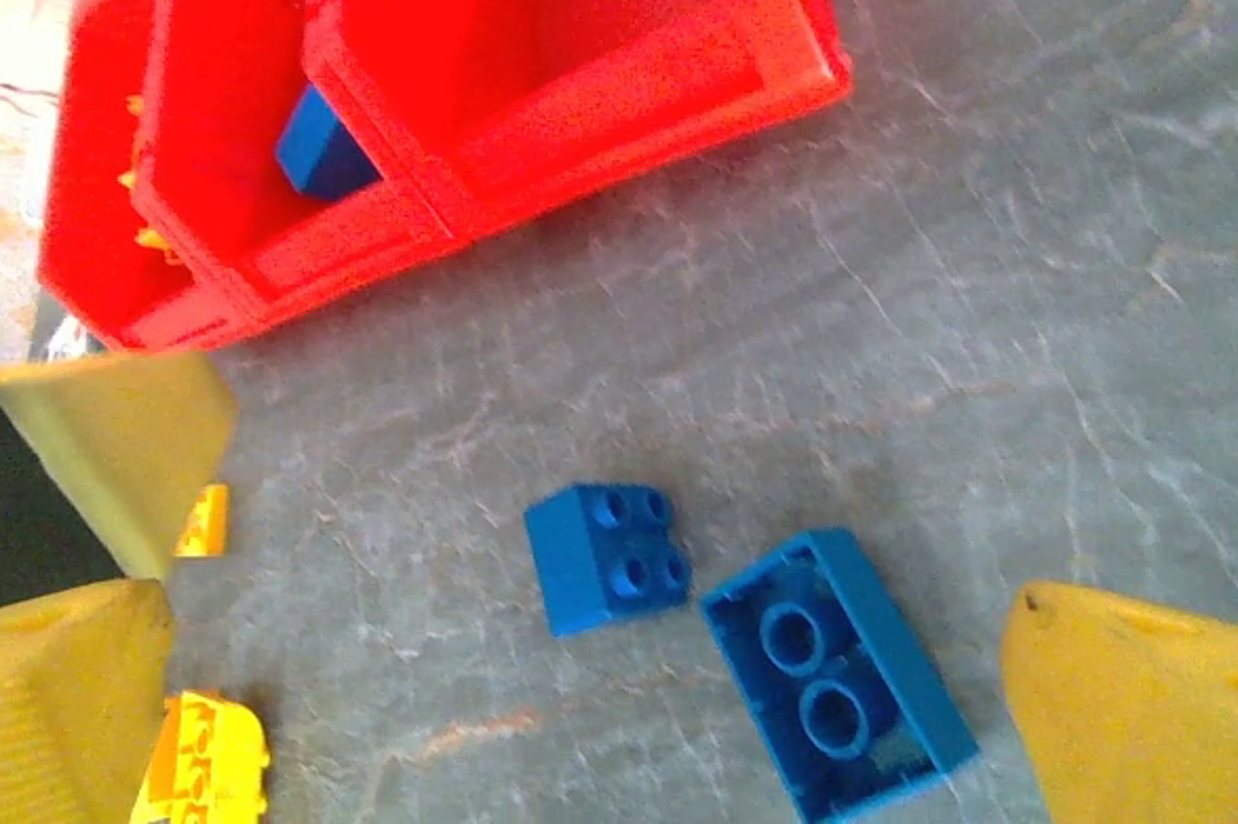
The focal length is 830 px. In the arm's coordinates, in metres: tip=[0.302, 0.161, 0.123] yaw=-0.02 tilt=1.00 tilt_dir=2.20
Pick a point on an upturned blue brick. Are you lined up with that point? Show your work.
Upturned blue brick: at (836, 673)
Going straight down, the gripper lands at: (943, 587)
Gap right in the image ≈ -0.016 m
Gap up in the image ≈ -0.015 m
Image right, in the arm's axes = (cos(yaw), sin(yaw)) = (cos(-0.02), sin(-0.02)) = (1.000, -0.020)
Image up, in the arm's axes = (-sin(yaw), cos(yaw)) = (0.020, 1.000)
Move = gap right · image right + gap up · image up = -0.016 · (1.000, -0.020) + (-0.015) · (0.020, 1.000) = (-0.016, -0.015) m
New position = tip + move = (0.302, 0.161) + (-0.016, -0.015) = (0.286, 0.146) m
Length of the move = √((-0.016)² + (-0.015)²) = 0.022 m
Lined up (within 0.02 m)? 0.022 ≥ 0.02, so no
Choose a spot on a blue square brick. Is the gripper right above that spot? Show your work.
Blue square brick: at (610, 555)
Going straight down, the gripper lands at: (943, 587)
Gap right in the image ≈ -0.066 m
Gap up in the image ≈ 0.007 m
Image right, in the arm's axes = (cos(yaw), sin(yaw)) = (cos(-0.02), sin(-0.02)) = (1.000, -0.020)
Image up, in the arm's axes = (-sin(yaw), cos(yaw)) = (0.020, 1.000)
Move = gap right · image right + gap up · image up = -0.066 · (1.000, -0.020) + 0.007 · (0.020, 1.000) = (-0.066, 0.008) m
New position = tip + move = (0.302, 0.161) + (-0.066, 0.008) = (0.236, 0.169) m
Length of the move = √((-0.066)² + 0.008²) = 0.066 m
Lined up (within 0.02 m)? 0.066 ≥ 0.02, so no
